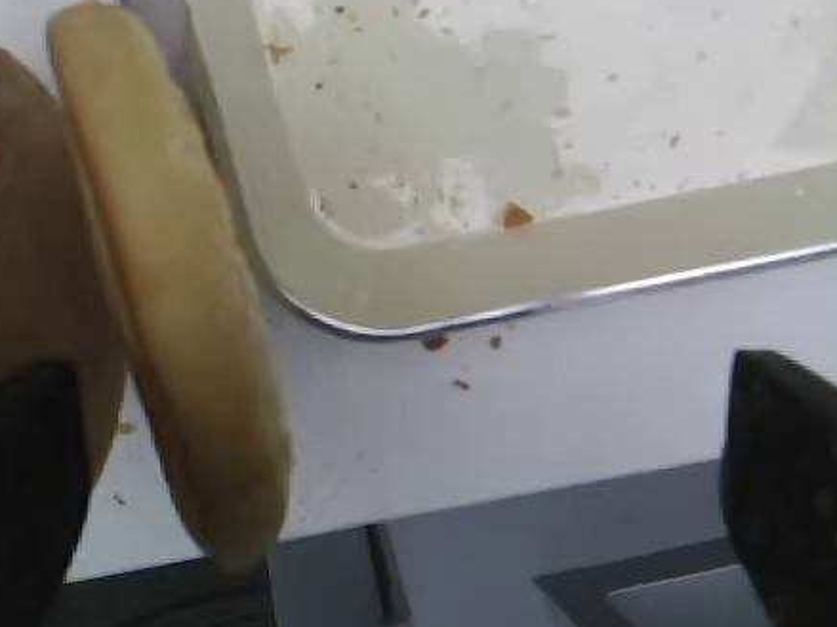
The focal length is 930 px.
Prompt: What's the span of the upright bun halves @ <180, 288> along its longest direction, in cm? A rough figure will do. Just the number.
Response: 8

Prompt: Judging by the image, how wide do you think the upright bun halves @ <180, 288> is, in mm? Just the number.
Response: 17

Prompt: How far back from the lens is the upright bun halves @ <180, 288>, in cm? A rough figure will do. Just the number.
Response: 11

